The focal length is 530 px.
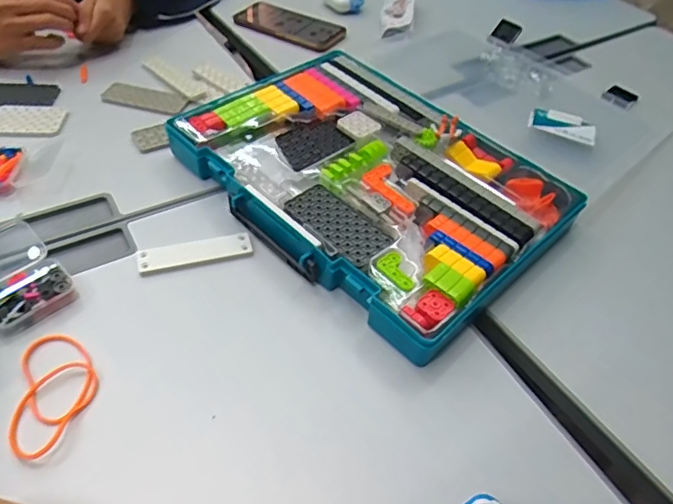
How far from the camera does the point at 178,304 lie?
44.8cm

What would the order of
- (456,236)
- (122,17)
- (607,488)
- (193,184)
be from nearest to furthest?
(607,488), (456,236), (193,184), (122,17)

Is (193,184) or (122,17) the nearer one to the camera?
(193,184)

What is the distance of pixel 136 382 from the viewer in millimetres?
402

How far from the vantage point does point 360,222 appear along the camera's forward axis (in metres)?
0.49

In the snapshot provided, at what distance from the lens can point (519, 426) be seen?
1.338ft

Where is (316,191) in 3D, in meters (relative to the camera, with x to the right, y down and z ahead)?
(-0.019, -0.057, 0.507)

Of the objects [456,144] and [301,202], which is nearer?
[301,202]

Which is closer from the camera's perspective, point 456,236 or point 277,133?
point 456,236

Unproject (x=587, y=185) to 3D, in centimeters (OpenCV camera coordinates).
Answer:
(30.9, -8.2, 65.8)

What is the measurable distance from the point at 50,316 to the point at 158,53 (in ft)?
1.42

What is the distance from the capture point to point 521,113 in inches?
27.04

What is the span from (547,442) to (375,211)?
9.38 inches

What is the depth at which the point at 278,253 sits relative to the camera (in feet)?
1.61

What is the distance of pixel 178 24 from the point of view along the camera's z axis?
2.605 feet

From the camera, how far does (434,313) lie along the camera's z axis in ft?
1.40

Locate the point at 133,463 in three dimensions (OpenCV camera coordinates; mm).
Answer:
(-138, 144, 363)

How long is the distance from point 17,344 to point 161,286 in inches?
4.54

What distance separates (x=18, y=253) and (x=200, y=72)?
344 mm

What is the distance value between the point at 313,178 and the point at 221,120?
12.2 cm

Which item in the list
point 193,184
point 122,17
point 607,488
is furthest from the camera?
point 122,17

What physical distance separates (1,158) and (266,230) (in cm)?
28.2

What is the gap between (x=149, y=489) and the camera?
35.4cm
